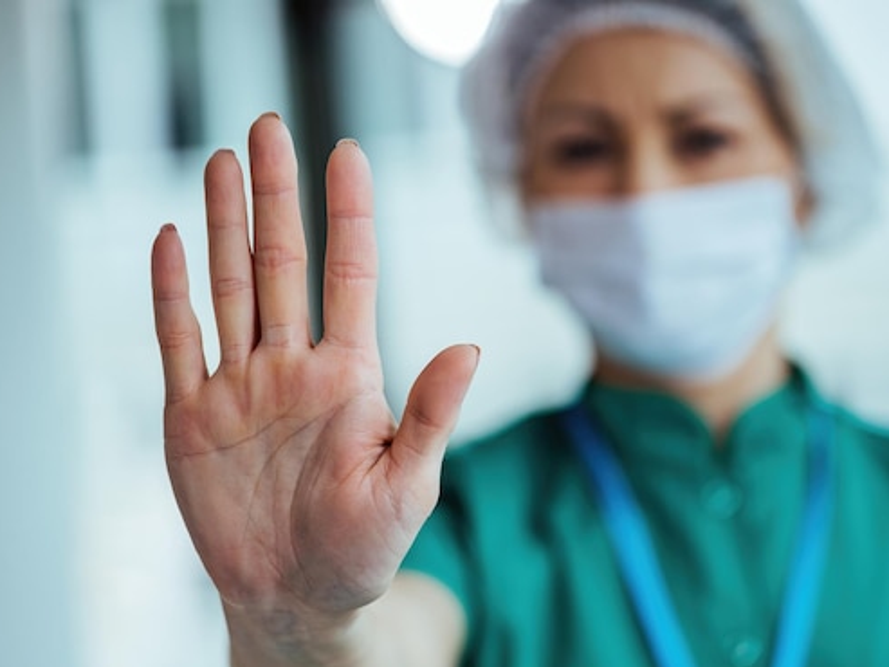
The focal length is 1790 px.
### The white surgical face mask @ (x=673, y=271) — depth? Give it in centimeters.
96.7

